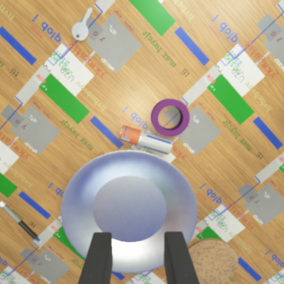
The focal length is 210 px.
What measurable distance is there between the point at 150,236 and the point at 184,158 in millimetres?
132

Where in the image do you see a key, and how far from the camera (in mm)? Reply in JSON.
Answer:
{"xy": [82, 27], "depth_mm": 259}

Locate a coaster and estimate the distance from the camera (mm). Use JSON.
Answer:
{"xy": [213, 260], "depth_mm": 336}

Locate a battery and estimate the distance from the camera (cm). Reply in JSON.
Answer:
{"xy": [145, 139], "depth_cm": 27.4}

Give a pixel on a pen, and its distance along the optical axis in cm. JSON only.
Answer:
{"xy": [18, 220], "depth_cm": 31.2}

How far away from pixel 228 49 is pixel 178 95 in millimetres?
83

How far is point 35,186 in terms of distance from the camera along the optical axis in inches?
12.09

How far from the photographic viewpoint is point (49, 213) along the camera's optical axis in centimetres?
31.7

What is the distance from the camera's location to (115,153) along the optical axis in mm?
279

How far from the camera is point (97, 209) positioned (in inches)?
12.32

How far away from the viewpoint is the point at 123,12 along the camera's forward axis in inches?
10.23

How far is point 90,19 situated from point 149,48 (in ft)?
0.264

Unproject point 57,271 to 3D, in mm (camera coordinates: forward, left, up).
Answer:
(340, 138, -210)

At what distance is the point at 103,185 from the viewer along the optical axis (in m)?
0.304

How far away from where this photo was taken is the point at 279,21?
0.266m

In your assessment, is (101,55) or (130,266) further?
(130,266)

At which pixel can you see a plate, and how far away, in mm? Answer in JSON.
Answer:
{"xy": [129, 207], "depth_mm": 313}

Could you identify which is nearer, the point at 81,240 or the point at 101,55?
the point at 101,55

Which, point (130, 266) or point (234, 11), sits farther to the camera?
point (130, 266)

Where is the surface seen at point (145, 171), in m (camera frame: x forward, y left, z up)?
(0.296, -0.004, -0.041)

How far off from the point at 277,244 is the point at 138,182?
24.2 cm

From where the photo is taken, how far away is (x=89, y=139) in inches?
11.56
